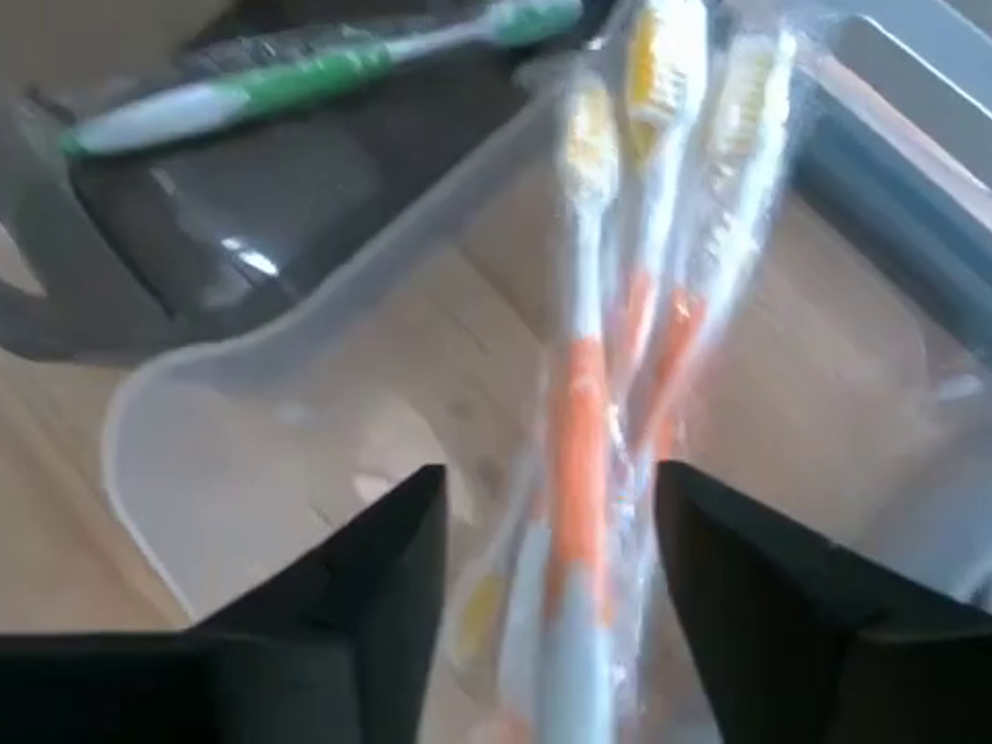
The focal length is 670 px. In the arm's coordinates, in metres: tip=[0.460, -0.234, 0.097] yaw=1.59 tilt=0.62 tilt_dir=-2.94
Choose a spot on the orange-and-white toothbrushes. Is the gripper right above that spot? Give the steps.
Orange-and-white toothbrushes: at (590, 393)
Where the gripper would land: (565, 495)
Gap right in the image ≈ 0.005 m
Gap up in the image ≈ 0.021 m
Image right, in the arm's axes = (cos(yaw), sin(yaw)) = (cos(1.59), sin(1.59)) = (-0.019, 1.000)
Image up, in the arm's axes = (-sin(yaw), cos(yaw)) = (-1.000, -0.019)
Move = gap right * image right + gap up * image up = 0.005 * (-0.019, 1.000) + 0.021 * (-1.000, -0.019) = (-0.021, 0.005) m
Goal = tip + move = (0.460, -0.234) + (-0.021, 0.005) = (0.439, -0.229) m
Distance to move = sqrt((-0.021)^2 + 0.005^2) = 0.022 m
Lined up (within 0.02 m)? 0.022 >= 0.02, so no
